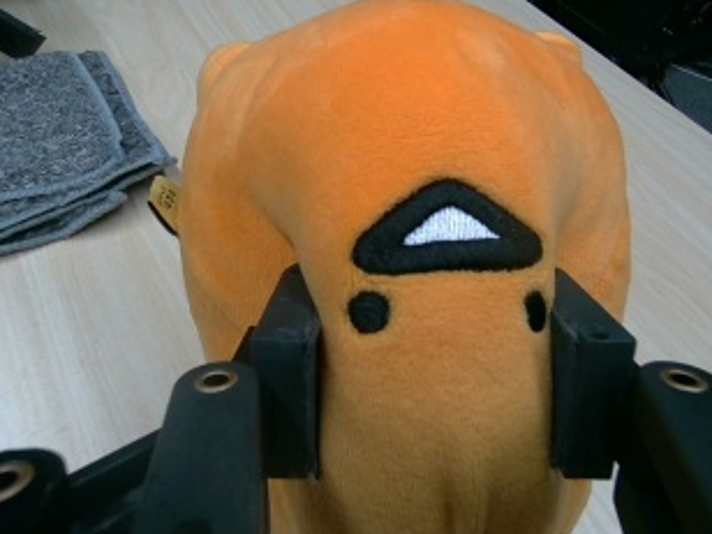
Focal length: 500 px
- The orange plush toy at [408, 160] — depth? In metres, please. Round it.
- 0.07 metres, roughly.
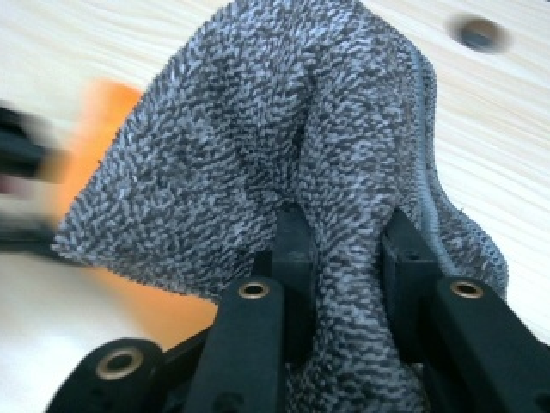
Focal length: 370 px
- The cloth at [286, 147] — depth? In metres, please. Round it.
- 0.10 metres, roughly.
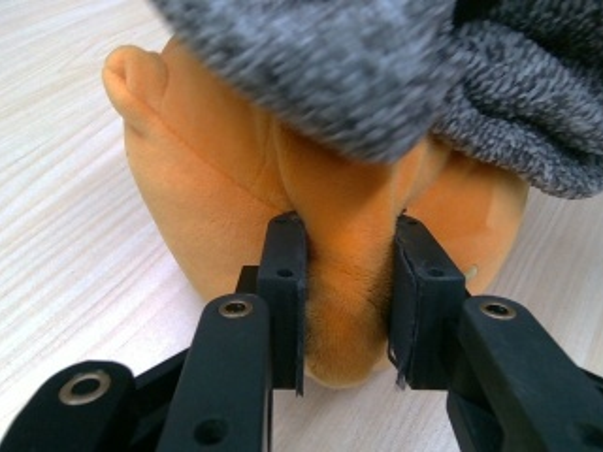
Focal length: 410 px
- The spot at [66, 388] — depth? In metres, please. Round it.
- 0.06 metres, roughly.
